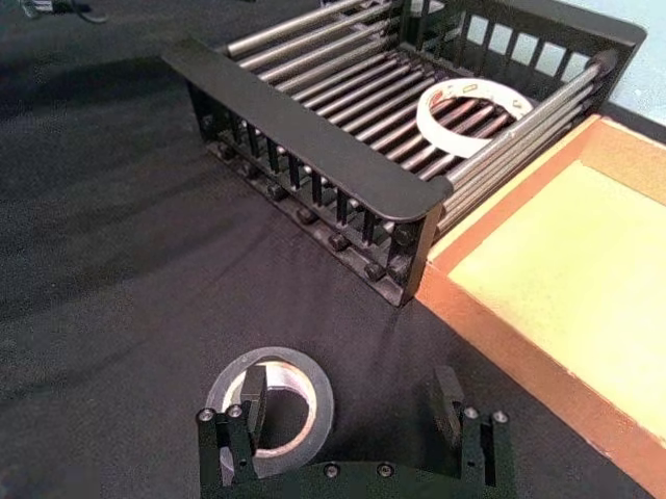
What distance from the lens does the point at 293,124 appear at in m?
0.21

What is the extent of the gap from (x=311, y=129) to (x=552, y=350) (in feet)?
0.58

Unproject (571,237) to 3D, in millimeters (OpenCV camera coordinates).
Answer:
(161, -12, 277)

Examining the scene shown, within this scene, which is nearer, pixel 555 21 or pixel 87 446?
pixel 87 446

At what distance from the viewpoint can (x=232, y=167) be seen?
31.8 cm

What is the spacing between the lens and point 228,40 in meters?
0.46

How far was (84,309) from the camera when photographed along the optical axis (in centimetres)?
24.5

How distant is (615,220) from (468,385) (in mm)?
172

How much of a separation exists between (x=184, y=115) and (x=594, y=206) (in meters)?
0.34

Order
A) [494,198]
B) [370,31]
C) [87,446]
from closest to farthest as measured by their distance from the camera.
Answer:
[87,446], [494,198], [370,31]

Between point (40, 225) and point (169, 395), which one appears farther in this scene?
point (40, 225)

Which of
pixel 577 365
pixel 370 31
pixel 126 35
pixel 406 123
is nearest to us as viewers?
pixel 577 365

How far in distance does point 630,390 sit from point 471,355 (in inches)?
3.22

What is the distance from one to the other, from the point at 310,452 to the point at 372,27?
0.37m

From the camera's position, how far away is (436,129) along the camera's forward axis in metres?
0.32

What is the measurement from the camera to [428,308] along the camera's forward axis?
9.60 inches

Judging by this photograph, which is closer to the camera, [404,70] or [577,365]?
[577,365]

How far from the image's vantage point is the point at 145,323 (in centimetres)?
23.8

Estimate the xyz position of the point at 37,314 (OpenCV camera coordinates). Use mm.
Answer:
(-178, 35, 243)

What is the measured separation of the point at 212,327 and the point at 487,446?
0.515 ft

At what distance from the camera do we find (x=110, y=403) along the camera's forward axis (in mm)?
210

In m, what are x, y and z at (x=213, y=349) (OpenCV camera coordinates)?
(-0.068, 0.053, 0.228)

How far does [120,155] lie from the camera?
334mm
